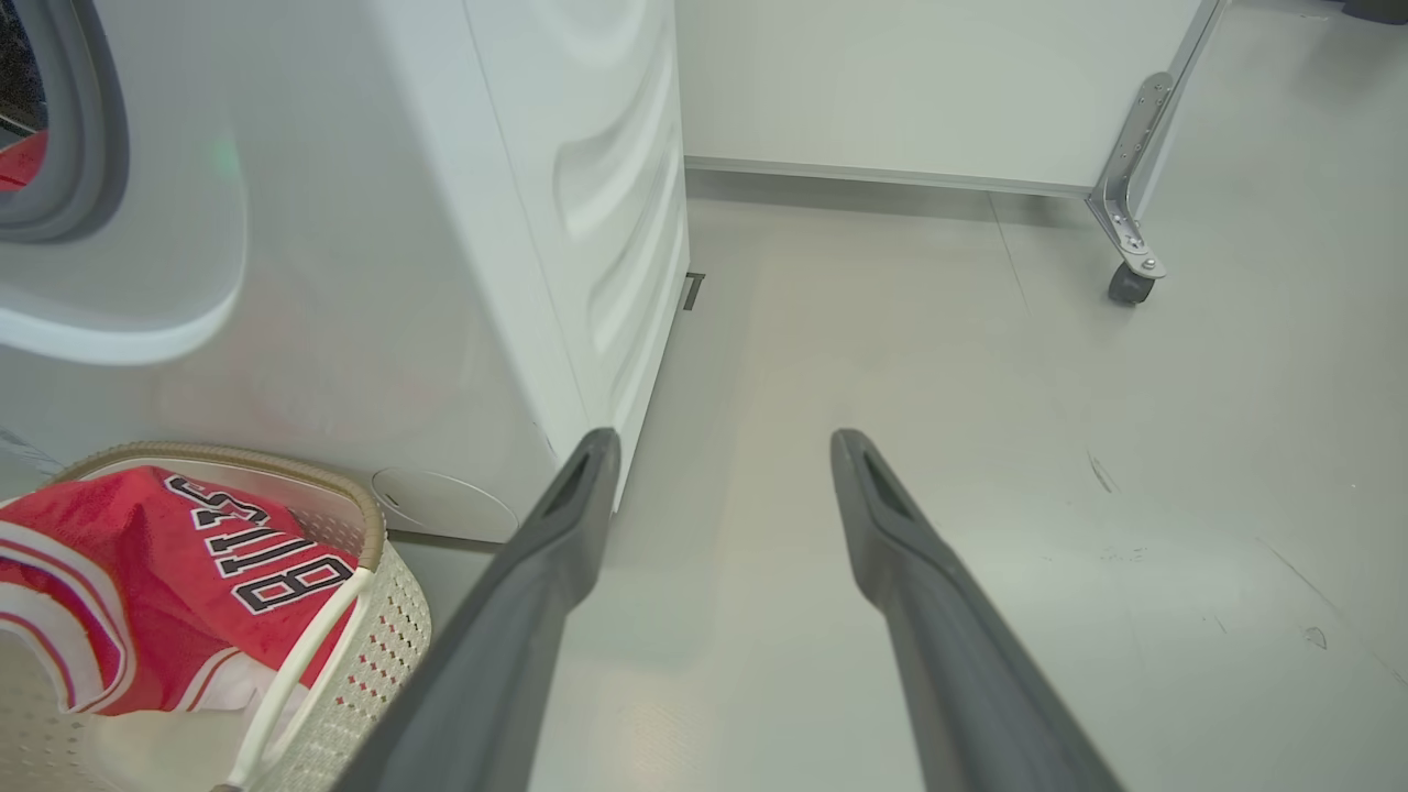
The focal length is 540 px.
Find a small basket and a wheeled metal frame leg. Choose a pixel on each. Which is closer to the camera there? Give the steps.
Small basket: pixel (134, 751), depth ≈ 34.6 cm
Wheeled metal frame leg: pixel (1141, 271), depth ≈ 63.2 cm
Compare the depths: 34.6 < 63.2
Closer: small basket
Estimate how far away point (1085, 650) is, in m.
0.40
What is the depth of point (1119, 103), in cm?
64.8
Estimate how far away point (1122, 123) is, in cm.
66.3
